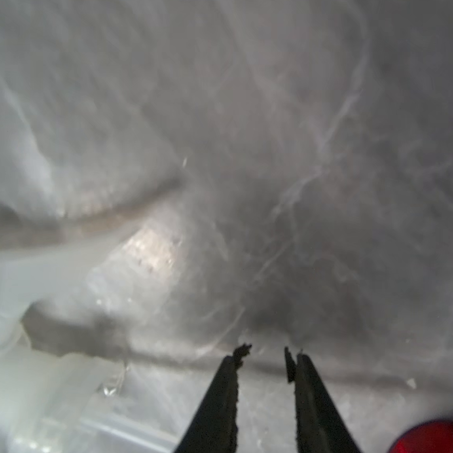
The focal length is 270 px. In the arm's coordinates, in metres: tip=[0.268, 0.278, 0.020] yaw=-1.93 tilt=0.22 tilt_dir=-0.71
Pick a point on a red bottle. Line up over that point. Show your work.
Red bottle: at (437, 441)
Spot straight below the gripper: (257, 351)
Gap right in the picture ≈ 0.079 m
Gap up in the picture ≈ -0.045 m
Picture right, in the arm's axes = (cos(yaw), sin(yaw)) = (cos(-1.93), sin(-1.93)) = (-0.352, -0.936)
Picture up, in the arm's axes = (-sin(yaw), cos(yaw)) = (0.936, -0.352)
Move = gap right · picture right + gap up · picture up = 0.079 · (-0.352, -0.936) + (-0.045) · (0.936, -0.352) = (-0.070, -0.058) m
New position = tip + move = (0.268, 0.278) + (-0.070, -0.058) = (0.198, 0.220) m
Distance to move = √((-0.070)² + (-0.058)²) = 0.091 m
Lined up before the move (within 0.02 m)? 0.091 ≥ 0.02, so no
